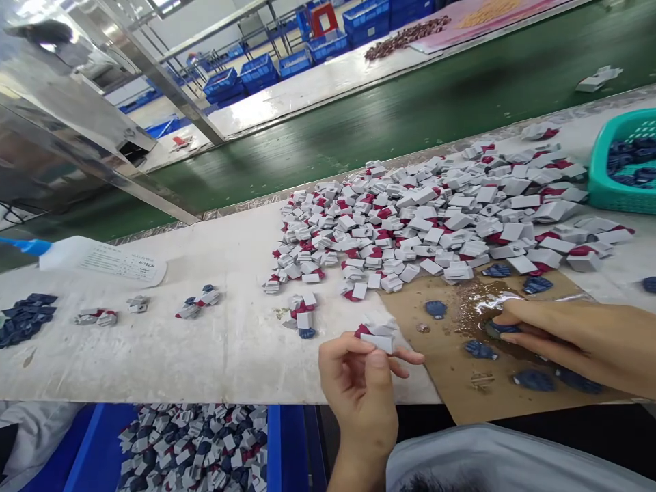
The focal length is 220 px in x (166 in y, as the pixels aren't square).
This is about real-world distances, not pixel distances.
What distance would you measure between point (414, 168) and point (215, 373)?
485 millimetres

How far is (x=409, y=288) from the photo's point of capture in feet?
0.867

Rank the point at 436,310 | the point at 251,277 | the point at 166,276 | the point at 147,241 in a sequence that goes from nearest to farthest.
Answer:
the point at 436,310 → the point at 251,277 → the point at 166,276 → the point at 147,241

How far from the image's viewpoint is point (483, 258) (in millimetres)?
253

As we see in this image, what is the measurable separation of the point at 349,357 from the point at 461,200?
0.852ft

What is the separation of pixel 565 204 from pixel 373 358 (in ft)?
0.949

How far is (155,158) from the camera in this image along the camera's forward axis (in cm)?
83.0

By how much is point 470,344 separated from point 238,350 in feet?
0.882

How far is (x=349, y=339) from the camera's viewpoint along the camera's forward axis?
0.534 feet

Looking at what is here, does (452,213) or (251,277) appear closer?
(452,213)

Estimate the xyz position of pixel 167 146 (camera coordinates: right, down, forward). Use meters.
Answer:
(-0.692, -0.567, 0.880)

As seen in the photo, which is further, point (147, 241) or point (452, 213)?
point (147, 241)

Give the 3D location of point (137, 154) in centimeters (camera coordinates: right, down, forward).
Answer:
(-88.8, -56.9, 93.9)

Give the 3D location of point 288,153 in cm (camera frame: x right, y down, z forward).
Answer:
(-83.9, -255.8, 451.6)

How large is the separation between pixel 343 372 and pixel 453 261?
0.594 feet

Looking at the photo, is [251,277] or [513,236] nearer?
[513,236]

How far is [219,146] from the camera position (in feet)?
2.276

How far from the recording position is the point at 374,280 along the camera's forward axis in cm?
27.2

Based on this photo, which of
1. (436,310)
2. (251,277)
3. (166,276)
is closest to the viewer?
(436,310)

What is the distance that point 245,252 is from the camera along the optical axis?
380mm

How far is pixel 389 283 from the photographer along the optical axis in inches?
10.08

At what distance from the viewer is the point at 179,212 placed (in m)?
0.421

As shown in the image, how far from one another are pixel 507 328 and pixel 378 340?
128 mm
